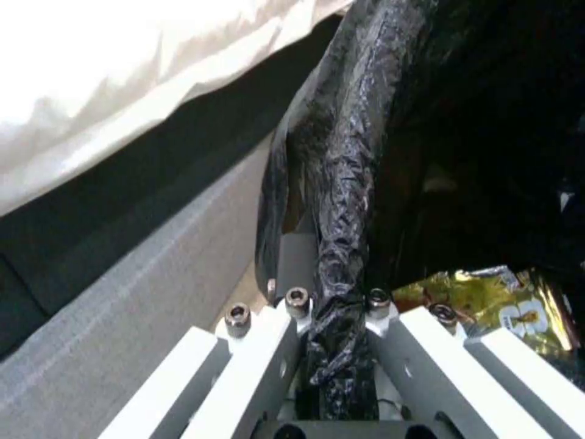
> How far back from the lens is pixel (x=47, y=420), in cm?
32.6
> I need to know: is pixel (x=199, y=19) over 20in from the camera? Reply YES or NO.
NO
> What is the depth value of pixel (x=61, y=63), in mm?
241
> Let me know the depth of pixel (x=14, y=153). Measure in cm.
23.1
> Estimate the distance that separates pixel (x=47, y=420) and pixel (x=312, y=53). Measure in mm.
588
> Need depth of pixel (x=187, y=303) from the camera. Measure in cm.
47.3
